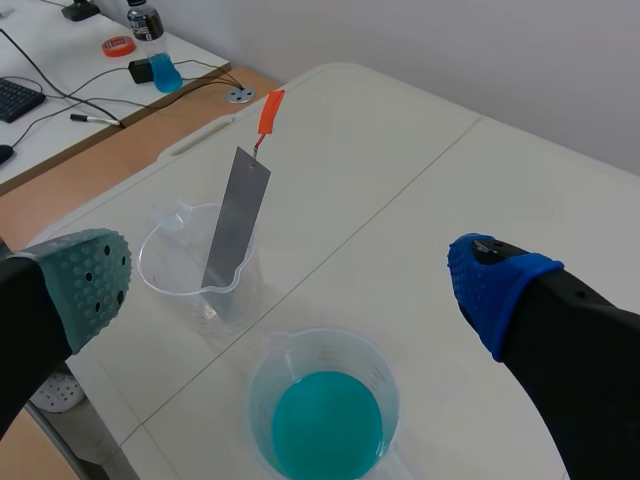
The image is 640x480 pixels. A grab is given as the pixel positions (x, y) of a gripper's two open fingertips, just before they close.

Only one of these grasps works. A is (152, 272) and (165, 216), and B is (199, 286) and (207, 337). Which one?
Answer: B

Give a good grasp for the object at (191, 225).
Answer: [[211, 191], [277, 171]]

